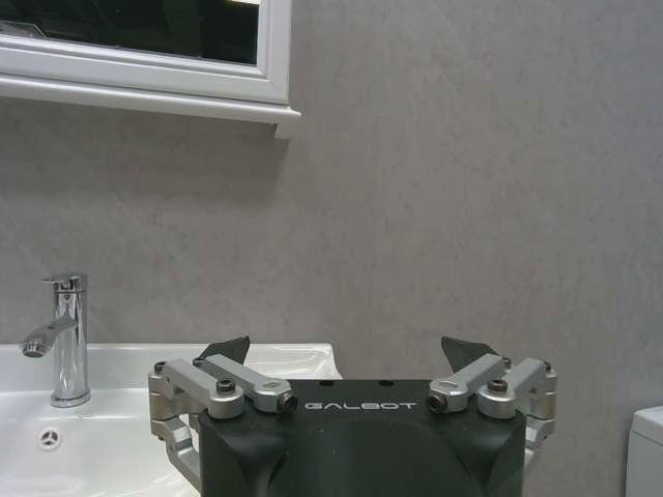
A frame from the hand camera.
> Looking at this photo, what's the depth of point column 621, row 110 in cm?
87.3
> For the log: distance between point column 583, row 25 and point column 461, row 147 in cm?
39.3
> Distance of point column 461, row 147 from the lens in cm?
79.7
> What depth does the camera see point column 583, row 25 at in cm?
84.8
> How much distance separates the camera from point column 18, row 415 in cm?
55.5
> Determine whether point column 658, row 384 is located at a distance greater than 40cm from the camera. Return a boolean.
true
